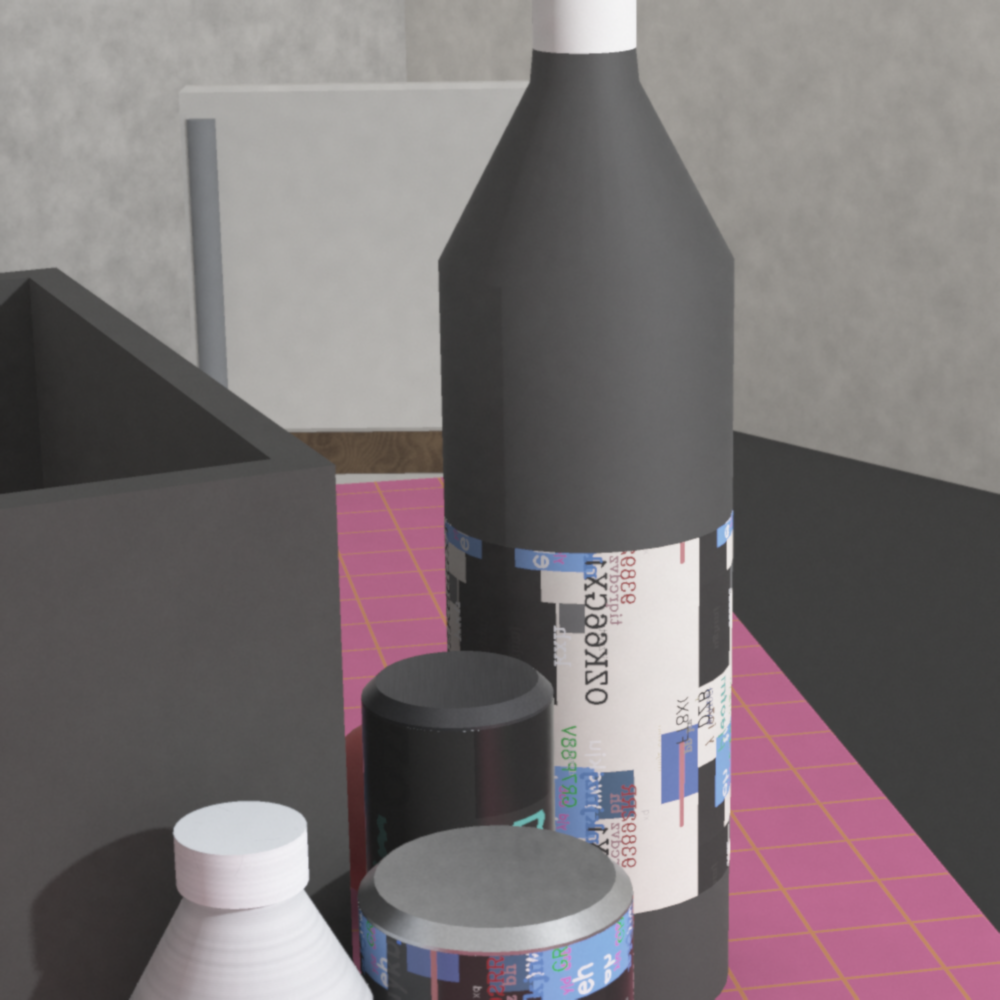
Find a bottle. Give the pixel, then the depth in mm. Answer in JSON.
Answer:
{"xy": [602, 472], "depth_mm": 753}

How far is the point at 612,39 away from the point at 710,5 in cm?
368.0

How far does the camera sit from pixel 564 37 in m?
0.747

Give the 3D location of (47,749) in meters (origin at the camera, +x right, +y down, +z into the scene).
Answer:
(-0.104, 0.058, 0.605)

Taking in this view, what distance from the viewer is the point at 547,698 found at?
2.350 feet

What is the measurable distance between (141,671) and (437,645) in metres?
0.537

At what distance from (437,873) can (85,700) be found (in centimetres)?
9.5

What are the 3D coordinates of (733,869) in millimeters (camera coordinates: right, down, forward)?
(82, 129, 918)

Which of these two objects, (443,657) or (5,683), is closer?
(5,683)

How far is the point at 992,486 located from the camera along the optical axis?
4131mm

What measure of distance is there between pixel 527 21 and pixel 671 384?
13.139ft

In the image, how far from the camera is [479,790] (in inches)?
27.72

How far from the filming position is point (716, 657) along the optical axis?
79.2cm

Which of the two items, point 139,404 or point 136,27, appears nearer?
point 139,404

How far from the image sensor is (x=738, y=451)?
14.385ft

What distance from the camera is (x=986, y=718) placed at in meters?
3.211

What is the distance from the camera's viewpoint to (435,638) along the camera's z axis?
115.2 cm

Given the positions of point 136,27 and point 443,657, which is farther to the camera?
point 136,27
